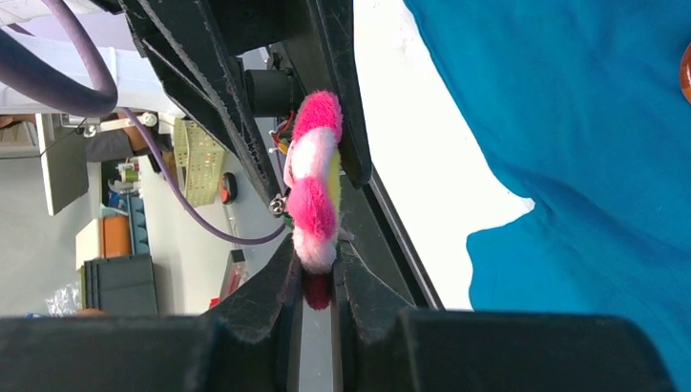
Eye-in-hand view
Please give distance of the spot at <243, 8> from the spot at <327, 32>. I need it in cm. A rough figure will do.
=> 5 cm
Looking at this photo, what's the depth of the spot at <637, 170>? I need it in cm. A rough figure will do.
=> 20 cm
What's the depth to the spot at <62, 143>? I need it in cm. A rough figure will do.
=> 95 cm
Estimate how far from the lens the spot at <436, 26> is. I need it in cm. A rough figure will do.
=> 31 cm
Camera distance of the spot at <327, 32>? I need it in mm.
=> 126 mm
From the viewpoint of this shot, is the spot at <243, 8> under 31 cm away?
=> yes
